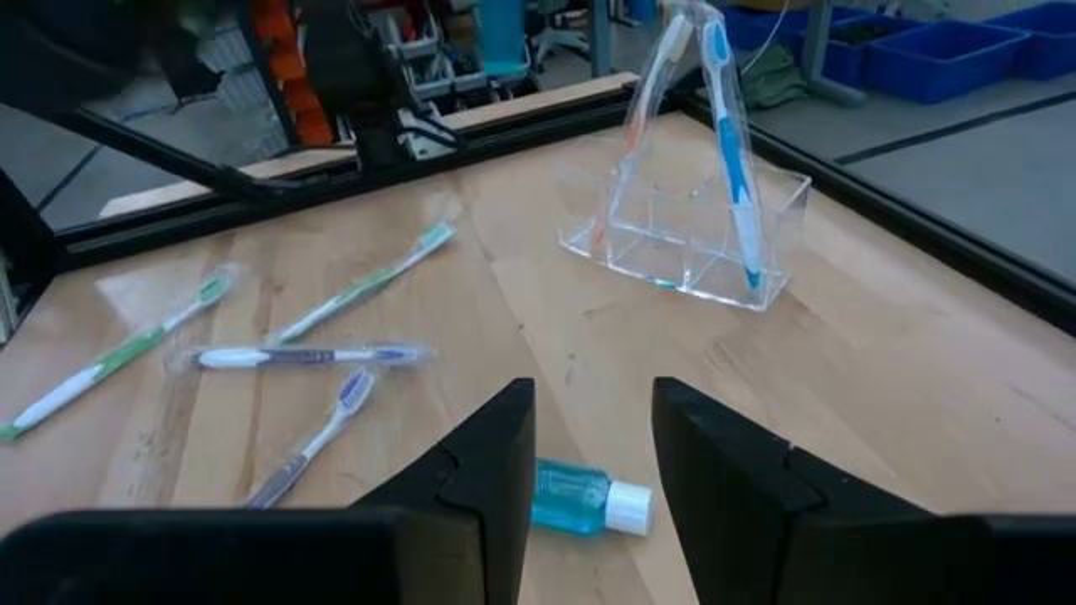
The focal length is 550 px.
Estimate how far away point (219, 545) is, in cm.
3.5
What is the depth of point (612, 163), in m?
0.585
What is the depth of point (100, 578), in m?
0.036
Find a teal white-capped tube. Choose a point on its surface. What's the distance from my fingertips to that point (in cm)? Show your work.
Where the fingertips would meet: at (592, 397), depth ≈ 10.9 cm
Teal white-capped tube: at (584, 505), depth ≈ 26.0 cm
Ahead = object depth - fingertip depth = 26.0 - 10.9 = 15.1 cm
Right of the fingertips ≈ 1.1 cm
Down from the fingertips ≈ 7.7 cm
Distance = √(ahead² + right² + down²) = √(15.1² + 1.1² + 7.7²) = 17.0 cm
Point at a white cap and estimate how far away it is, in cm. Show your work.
Location: (629, 511)
Edges: (624, 532), (634, 484)
Size in pixels = √((634 - 624)² + (532 - 484)²) = 49 px
Real size ≈ 2.2 cm
Depth = focal length × real size / size in pixels = 550 × 2.2 / 49 = 24.7 cm
